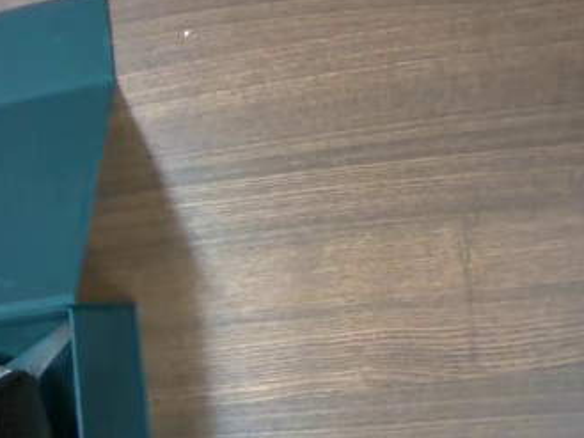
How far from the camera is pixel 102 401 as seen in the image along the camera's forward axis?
0.35m

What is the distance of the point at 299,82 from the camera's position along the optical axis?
412 millimetres

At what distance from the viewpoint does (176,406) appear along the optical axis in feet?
1.31

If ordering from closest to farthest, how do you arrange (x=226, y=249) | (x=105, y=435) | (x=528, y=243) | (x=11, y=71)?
(x=105, y=435) → (x=528, y=243) → (x=226, y=249) → (x=11, y=71)

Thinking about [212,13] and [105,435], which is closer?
[105,435]

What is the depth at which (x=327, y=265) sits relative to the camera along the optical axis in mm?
393

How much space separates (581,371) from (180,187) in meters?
0.29

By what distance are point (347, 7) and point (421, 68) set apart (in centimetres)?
7.2

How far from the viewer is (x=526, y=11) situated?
0.39 m

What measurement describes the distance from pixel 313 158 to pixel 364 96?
0.188 ft

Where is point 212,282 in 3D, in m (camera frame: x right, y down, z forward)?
(-0.054, 0.044, 0.406)

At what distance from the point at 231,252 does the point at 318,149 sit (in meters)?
0.09

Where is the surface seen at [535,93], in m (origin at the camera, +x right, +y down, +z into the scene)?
(0.167, -0.087, 0.382)

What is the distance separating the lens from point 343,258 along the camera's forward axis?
39.2cm

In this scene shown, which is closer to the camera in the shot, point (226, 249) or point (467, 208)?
point (467, 208)

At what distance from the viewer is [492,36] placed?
1.286ft

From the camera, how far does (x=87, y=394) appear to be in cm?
33.7

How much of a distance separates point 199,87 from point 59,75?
4.44 inches

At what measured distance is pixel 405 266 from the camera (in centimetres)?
38.4

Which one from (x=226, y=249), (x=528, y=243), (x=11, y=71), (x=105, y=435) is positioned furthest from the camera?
(x=11, y=71)

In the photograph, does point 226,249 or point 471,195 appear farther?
point 226,249

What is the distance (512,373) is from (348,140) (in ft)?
0.61

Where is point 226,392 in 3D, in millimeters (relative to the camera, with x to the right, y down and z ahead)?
(-43, 116, 395)
